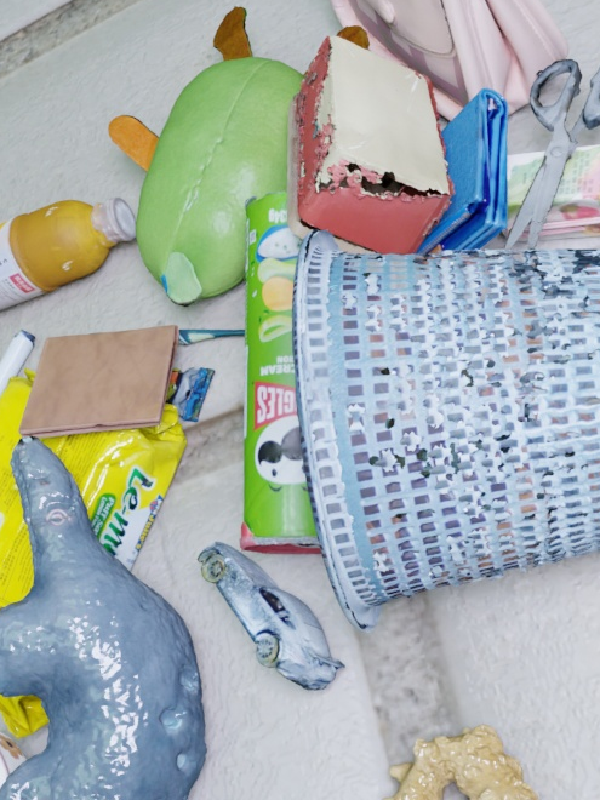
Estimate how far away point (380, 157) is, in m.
0.678
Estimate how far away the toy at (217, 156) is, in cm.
84.7
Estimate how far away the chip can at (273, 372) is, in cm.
73.0
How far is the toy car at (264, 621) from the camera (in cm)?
70.2
